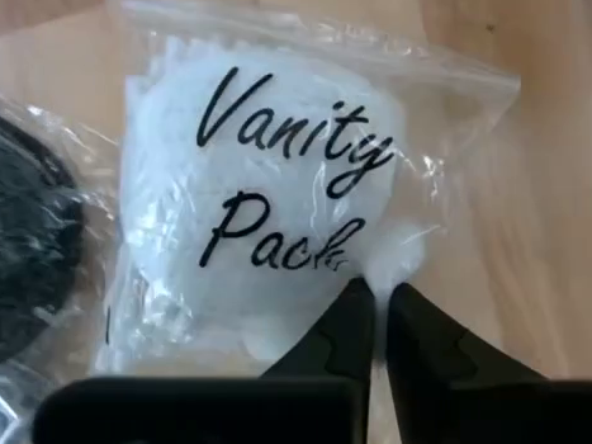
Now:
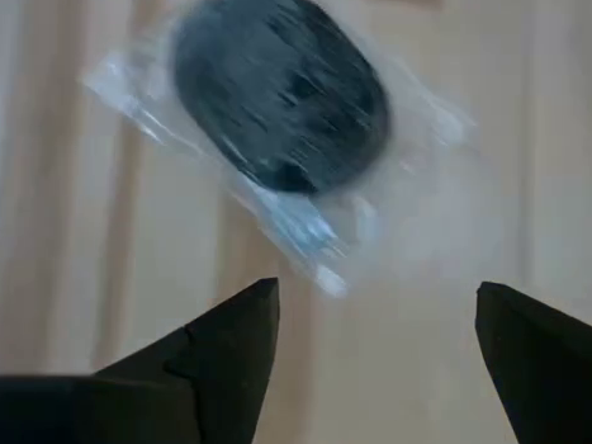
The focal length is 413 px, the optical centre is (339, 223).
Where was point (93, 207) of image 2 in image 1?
out of view
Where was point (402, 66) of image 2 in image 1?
[91, 119]
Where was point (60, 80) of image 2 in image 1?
out of view
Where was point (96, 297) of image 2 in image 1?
out of view
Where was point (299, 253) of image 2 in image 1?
hidden
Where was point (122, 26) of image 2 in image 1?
out of view
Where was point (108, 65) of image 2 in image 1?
out of view
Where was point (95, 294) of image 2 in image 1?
out of view
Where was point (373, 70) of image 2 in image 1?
[40, 148]
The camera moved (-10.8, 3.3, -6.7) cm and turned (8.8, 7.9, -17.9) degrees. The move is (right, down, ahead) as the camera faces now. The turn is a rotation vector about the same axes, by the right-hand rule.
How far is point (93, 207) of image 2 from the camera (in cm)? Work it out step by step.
Match in image 1: out of view, so can't triangulate
Depth by eye: about 16.4 cm
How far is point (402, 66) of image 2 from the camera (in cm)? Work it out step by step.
Match in image 1: (91, 119)
Lens distortion: small
Corrected for the turn = (91, 119) rotated by (-8.8, -7.9, 17.9) degrees = (58, 94)
Shift in x = 58 - 402 = -344 px
Pixels from centre = 58 - 339 = -281 px
Depth = (focal length * move right - pixels from centre * move ahead) / shift = (413 * (-10.8) - (-281) * (-6.7)) / (-344) = (-4460.4 - 1882.7) / (-344) = -6343.1 / (-344) = 18.4 cm
